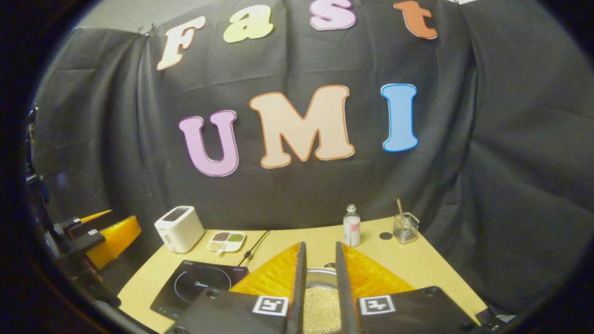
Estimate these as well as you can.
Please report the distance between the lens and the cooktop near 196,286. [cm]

44.9 cm

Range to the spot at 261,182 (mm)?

828 mm

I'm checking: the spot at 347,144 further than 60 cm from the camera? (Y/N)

Y

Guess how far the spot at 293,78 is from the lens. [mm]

716 mm

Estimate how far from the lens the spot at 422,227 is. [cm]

84.7 cm

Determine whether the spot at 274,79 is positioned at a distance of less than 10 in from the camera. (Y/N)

N

